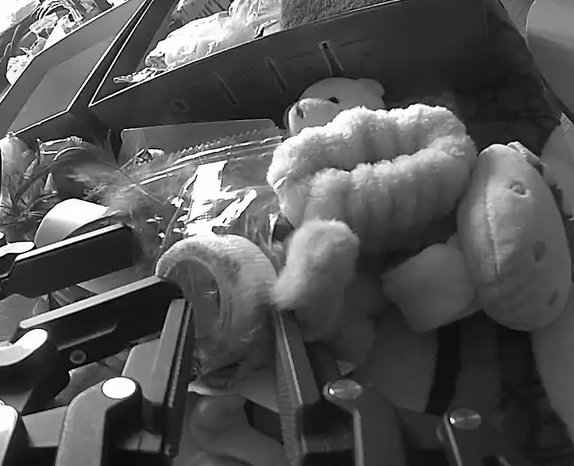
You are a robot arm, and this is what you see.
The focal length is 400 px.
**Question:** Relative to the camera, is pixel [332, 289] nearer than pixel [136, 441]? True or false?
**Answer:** false

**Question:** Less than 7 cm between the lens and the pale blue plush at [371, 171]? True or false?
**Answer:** false

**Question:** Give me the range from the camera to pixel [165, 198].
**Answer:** 14.8 cm

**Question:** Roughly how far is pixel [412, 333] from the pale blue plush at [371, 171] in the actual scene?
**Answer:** 7.3 cm

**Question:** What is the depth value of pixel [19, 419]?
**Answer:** 5.9 cm

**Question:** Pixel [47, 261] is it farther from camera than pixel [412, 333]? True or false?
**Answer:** false

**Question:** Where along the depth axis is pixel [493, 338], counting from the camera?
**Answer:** 14.5 cm

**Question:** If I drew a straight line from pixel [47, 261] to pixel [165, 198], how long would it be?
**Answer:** 5.3 cm

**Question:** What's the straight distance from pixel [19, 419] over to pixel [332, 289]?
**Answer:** 8.6 cm

